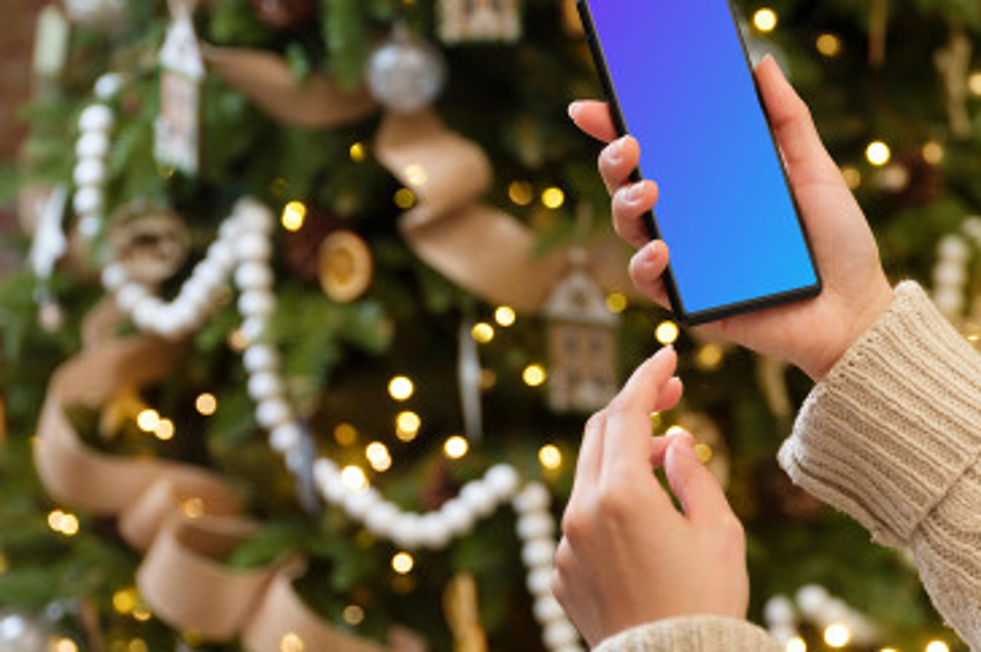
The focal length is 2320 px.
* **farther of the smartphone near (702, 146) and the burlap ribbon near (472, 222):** the burlap ribbon
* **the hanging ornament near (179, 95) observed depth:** 1.54 m
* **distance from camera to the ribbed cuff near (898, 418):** 1.02 m
